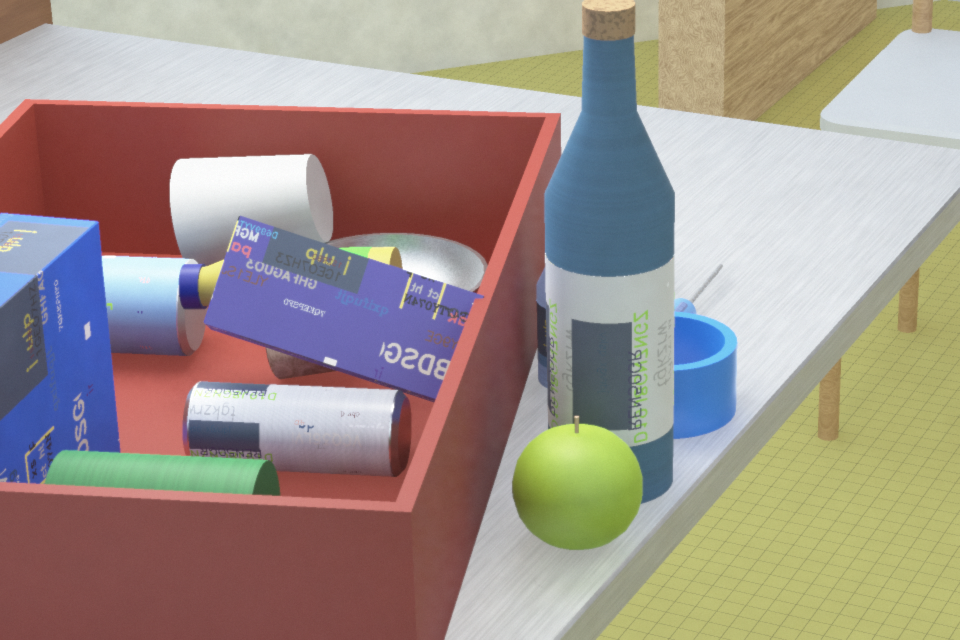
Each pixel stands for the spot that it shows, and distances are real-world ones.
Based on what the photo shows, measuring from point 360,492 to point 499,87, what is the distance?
0.773m

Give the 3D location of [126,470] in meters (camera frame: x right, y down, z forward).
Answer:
(-0.189, 0.080, 1.313)

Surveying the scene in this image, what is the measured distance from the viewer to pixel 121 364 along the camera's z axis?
5.468 ft

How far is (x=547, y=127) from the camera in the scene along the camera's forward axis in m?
1.733

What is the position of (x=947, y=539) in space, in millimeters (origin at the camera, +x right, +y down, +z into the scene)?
(582, 273, 3057)

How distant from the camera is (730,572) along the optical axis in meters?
2.997

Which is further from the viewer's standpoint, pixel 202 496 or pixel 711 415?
pixel 711 415

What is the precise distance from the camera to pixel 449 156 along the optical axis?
1776 millimetres

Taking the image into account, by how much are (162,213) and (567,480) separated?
0.557m

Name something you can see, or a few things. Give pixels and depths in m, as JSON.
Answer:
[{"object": "box", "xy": [338, 309], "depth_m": 1.454}, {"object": "can", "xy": [300, 427], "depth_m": 1.483}]

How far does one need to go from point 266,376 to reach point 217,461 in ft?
1.073

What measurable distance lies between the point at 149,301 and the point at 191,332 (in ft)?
0.126

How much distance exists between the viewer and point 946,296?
3742 millimetres

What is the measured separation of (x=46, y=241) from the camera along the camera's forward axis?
1432mm

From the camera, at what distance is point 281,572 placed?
4.086ft

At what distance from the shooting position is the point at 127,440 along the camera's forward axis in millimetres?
1561

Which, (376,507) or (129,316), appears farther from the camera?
(129,316)

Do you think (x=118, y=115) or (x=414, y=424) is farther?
(x=118, y=115)
